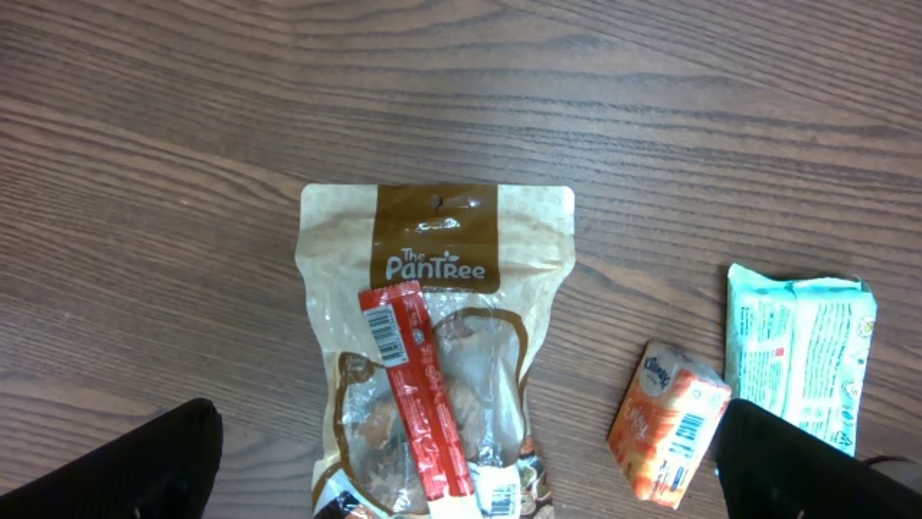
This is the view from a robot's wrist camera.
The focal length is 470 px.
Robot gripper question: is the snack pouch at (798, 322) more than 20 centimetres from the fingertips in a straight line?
Yes.
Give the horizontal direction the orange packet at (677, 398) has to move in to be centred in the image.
Left.
